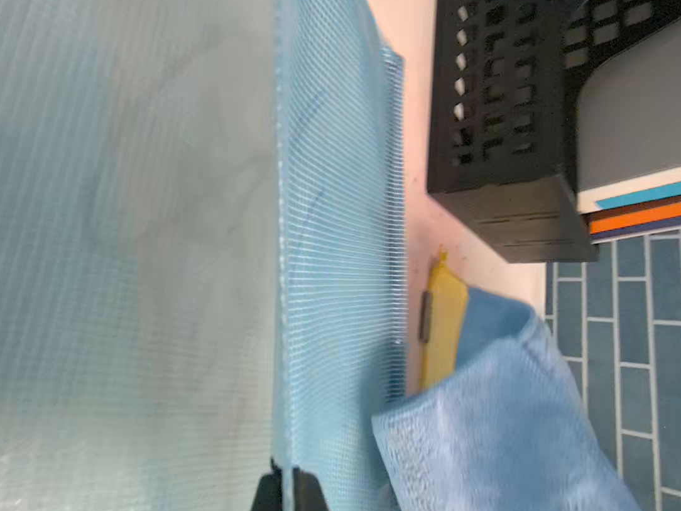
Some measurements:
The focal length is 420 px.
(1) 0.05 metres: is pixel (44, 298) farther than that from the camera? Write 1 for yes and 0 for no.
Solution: 1
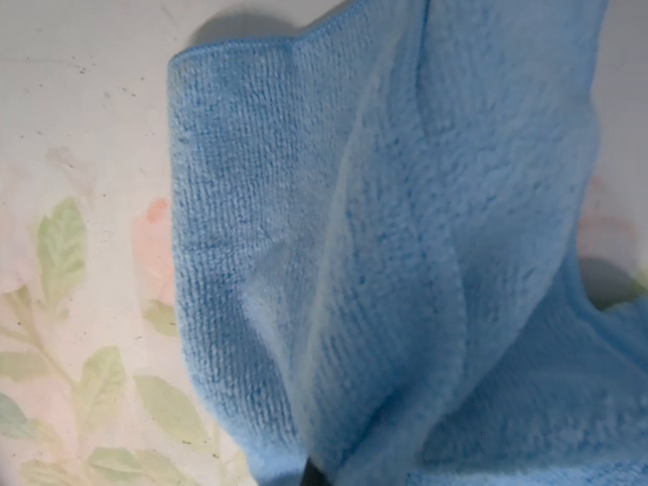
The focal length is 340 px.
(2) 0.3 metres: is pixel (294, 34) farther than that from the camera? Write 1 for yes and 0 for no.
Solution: 0
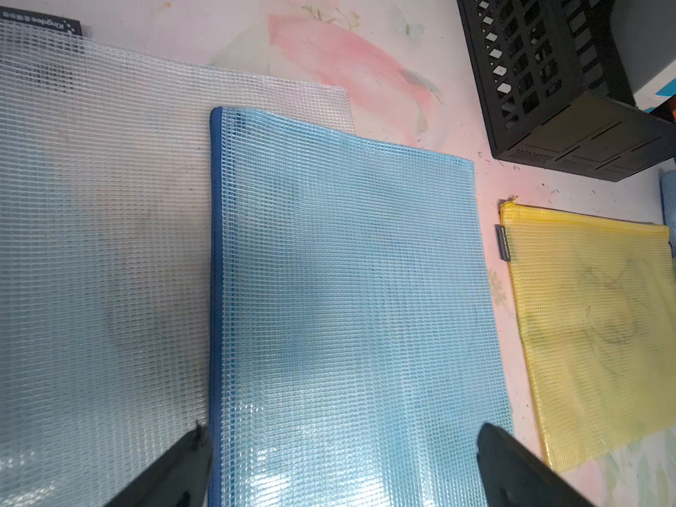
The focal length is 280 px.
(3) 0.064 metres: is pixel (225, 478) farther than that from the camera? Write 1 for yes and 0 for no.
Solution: 1
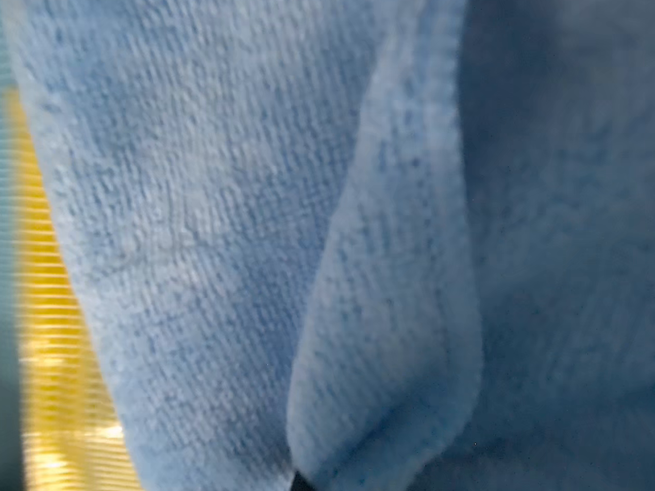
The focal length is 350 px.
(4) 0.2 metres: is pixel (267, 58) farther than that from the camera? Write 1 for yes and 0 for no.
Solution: 0
